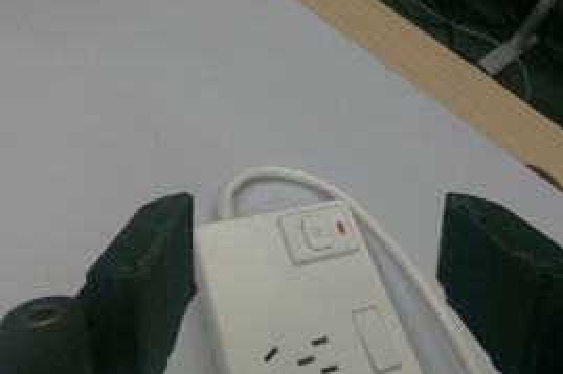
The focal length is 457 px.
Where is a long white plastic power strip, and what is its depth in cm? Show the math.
Position in the image: (308, 341)
Endpoints: (226, 362), (397, 319)
Size in the image = sqrt((397 - 226)^2 + (362 - 319)^2) = 176 px
True size: about 8.3 cm
Distance = focal length * true size / size in the image = 457 * 8.3 / 176 = 21.6 cm
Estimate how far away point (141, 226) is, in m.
0.08
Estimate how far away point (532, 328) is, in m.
0.07
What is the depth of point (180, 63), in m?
0.32
